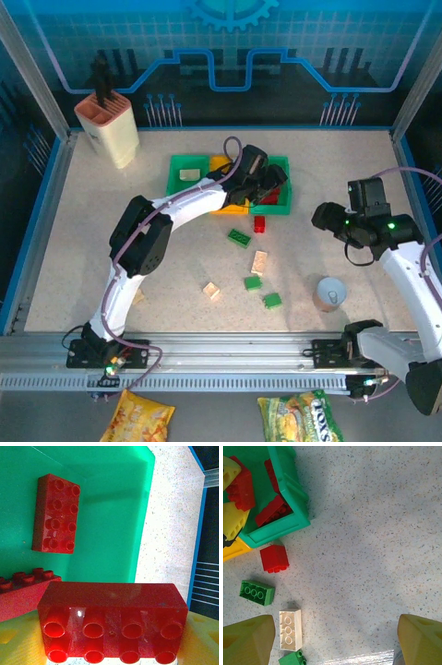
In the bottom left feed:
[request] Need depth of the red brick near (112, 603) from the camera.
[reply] About 0.074 meters
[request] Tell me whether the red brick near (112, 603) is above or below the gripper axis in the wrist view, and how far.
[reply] Up by 0.021 meters
